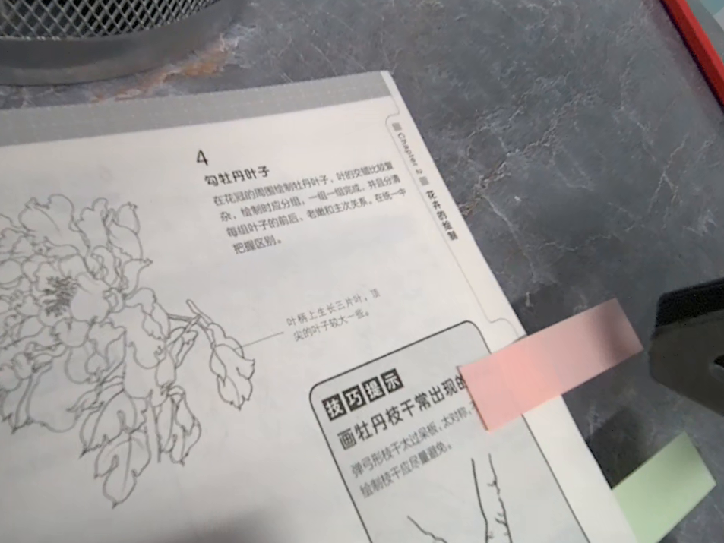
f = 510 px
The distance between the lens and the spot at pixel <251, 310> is 0.129 meters.
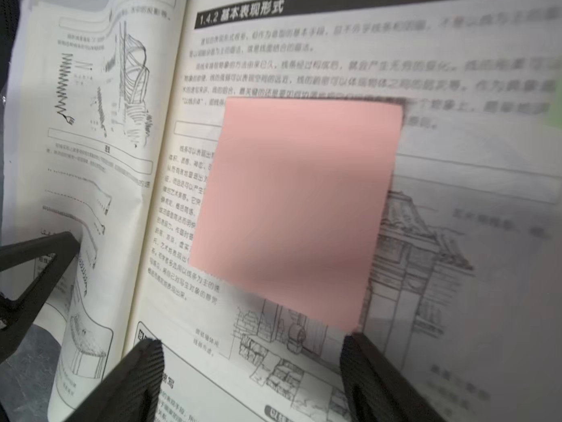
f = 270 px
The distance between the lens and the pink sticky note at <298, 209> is 0.113 meters.
